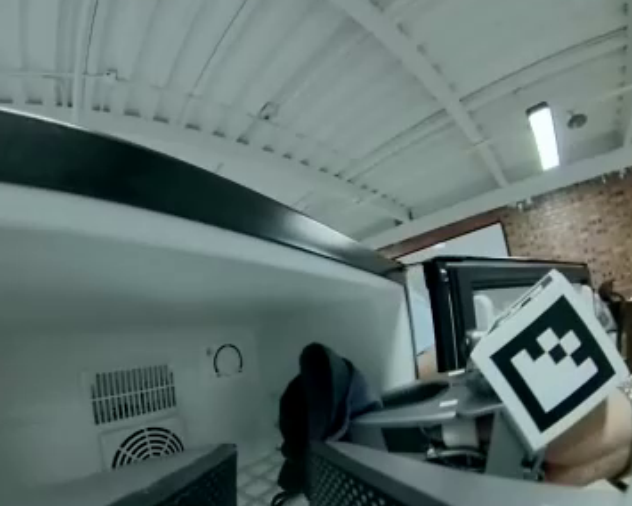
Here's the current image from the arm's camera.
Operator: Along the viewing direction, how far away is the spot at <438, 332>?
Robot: 25.0 centimeters
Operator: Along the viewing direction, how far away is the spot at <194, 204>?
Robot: 7.7 centimeters
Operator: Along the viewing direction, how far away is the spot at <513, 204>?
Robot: 318.2 centimeters
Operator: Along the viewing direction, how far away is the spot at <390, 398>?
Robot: 21.0 centimeters
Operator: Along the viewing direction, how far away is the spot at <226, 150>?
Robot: 228.2 centimeters
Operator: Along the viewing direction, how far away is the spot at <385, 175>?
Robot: 332.2 centimeters
